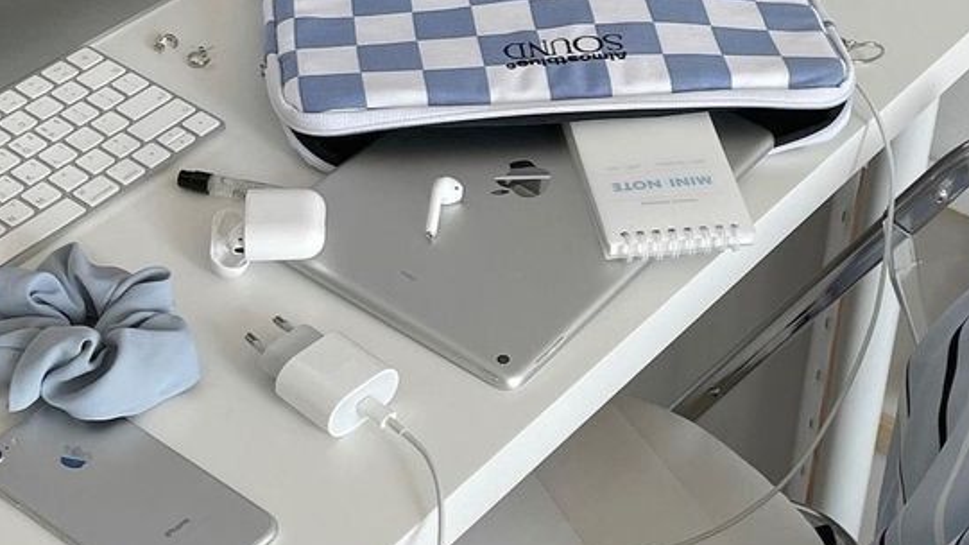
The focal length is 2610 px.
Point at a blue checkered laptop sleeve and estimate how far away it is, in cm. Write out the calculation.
Position in the image: (541, 18)
Endpoints: (267, 18), (821, 13)
Apparent span = √((821 − 267)² + (18 − 13)²) = 554 px
Physical span ≈ 29.9 cm
Depth = focal length × physical span / apparent span = 2610 × 29.9 / 554 = 140.9 cm
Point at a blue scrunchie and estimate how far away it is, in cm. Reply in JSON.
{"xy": [85, 337], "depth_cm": 120.7}
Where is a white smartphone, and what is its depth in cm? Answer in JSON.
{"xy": [128, 504], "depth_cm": 117.6}
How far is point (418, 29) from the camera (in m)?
1.392
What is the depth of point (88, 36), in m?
1.445
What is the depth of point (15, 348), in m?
1.215
